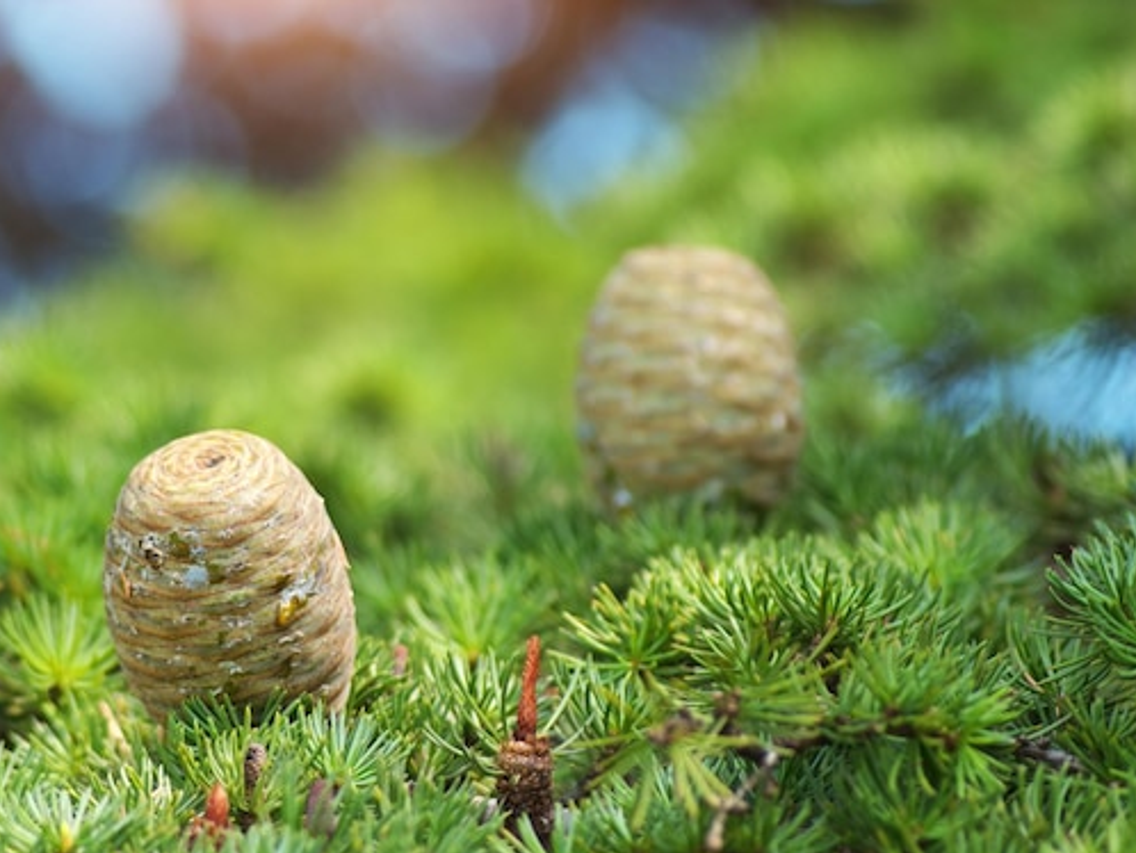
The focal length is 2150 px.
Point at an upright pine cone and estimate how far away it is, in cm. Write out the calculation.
Position in the image: (226, 578)
Opposite edges: (172, 443), (274, 694)
Size in the image = √((274 - 172)² + (694 - 443)²) = 271 px
Real size ≈ 6.6 cm
Depth = focal length · real size / size in the image = 2150 · 6.6 / 271 = 52.4 cm
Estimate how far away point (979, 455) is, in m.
0.680
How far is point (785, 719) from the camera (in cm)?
46.5
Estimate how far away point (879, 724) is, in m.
0.463
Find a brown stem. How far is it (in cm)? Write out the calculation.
Position in the image: (530, 694)
Opposite edges: (525, 742), (534, 635)
Size in the image = √((534 - 525)² + (742 - 635)²) = 107 px
Real size ≈ 2.5 cm
Depth = focal length · real size / size in the image = 2150 · 2.5 / 107 = 50.2 cm
